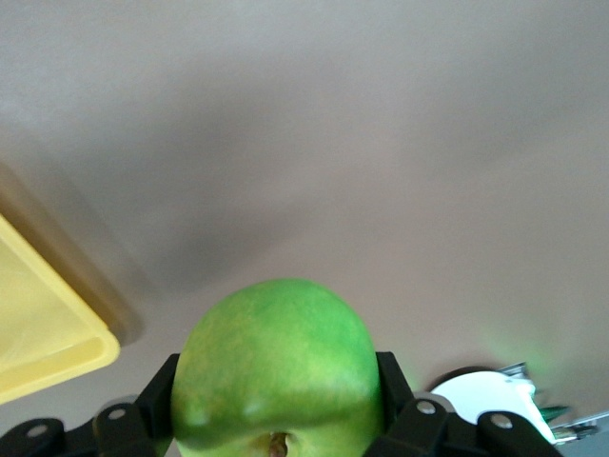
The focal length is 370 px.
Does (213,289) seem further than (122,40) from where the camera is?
Yes

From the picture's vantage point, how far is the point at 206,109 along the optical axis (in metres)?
0.321

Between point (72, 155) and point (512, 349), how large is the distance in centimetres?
58.6

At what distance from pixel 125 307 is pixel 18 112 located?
0.727ft

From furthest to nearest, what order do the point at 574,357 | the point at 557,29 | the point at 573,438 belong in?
the point at 573,438
the point at 574,357
the point at 557,29

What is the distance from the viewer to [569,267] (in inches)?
17.63

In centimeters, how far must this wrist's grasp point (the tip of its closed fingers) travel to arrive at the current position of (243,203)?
22.8

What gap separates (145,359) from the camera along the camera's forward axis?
465 millimetres

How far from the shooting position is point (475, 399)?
498 mm

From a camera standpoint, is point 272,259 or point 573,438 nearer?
point 272,259

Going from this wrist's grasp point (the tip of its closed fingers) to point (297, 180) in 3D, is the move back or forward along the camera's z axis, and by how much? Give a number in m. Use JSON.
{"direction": "forward", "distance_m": 0.198}

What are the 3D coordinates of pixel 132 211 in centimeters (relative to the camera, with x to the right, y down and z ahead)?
(-17.2, -1.8, 36.3)

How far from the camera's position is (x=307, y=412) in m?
0.114

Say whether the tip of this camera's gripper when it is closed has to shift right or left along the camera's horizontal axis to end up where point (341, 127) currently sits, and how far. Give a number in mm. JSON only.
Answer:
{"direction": "right", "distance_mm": 42}

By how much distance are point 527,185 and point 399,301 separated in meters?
0.192

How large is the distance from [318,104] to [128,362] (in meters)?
0.392

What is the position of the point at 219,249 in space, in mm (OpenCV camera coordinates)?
(-93, 21, 394)

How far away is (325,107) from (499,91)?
0.160 meters

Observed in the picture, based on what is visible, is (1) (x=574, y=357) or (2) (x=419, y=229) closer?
(2) (x=419, y=229)

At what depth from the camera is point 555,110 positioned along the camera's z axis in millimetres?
348

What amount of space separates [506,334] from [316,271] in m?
0.291

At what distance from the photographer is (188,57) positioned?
300mm

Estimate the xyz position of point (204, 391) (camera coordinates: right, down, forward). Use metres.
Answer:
(-0.032, 0.051, 0.115)

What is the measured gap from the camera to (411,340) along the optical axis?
490mm

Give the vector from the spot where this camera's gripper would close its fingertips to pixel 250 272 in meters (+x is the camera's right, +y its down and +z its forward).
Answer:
(-0.052, -0.012, 0.248)

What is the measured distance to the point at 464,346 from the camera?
0.504 metres

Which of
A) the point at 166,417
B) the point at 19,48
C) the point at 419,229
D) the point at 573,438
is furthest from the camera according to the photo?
the point at 573,438
